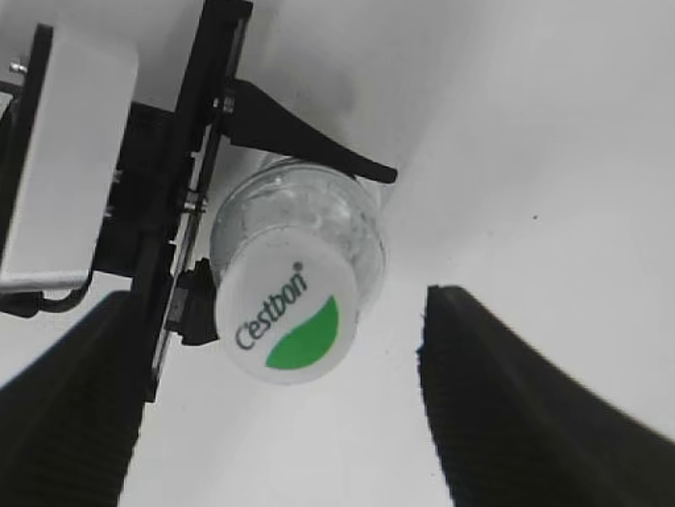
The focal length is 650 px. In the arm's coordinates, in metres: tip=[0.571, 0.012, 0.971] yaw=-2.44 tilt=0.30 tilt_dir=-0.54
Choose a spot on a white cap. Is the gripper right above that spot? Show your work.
White cap: at (286, 301)
Spot straight below the gripper: (296, 289)
Gap right in the picture ~ -0.001 m
Gap up in the picture ~ -0.003 m
Picture right, in the arm's axes = (cos(yaw), sin(yaw)) = (cos(-2.44), sin(-2.44)) = (-0.764, -0.645)
Picture up, in the arm's axes = (-sin(yaw), cos(yaw)) = (0.645, -0.764)
Move = gap right * picture right + gap up * picture up = -0.001 * (-0.764, -0.645) + (-0.003) * (0.645, -0.764) = (-0.001, 0.003) m
Goal = tip + move = (0.571, 0.012) + (-0.001, 0.003) = (0.570, 0.015) m
Distance to move = sqrt((-0.001)**2 + 0.003**2) = 0.003 m
Lined up (within 0.02 m)? 0.003 < 0.02, so yes
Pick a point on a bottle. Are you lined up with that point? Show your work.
Bottle: at (295, 242)
Spot straight below the gripper: (296, 289)
Gap right in the picture ~ 0.001 m
Gap up in the picture ~ 0.010 m
Picture right, in the arm's axes = (cos(yaw), sin(yaw)) = (cos(-2.44), sin(-2.44)) = (-0.764, -0.645)
Picture up, in the arm's axes = (-sin(yaw), cos(yaw)) = (0.645, -0.764)
Move = gap right * picture right + gap up * picture up = 0.001 * (-0.764, -0.645) + 0.010 * (0.645, -0.764) = (0.006, -0.008) m
Goal = tip + move = (0.571, 0.012) + (0.006, -0.008) = (0.577, 0.004) m
Distance to move = sqrt(0.006**2 + (-0.008)**2) = 0.010 m
Lined up (within 0.02 m)? 0.010 < 0.02, so yes
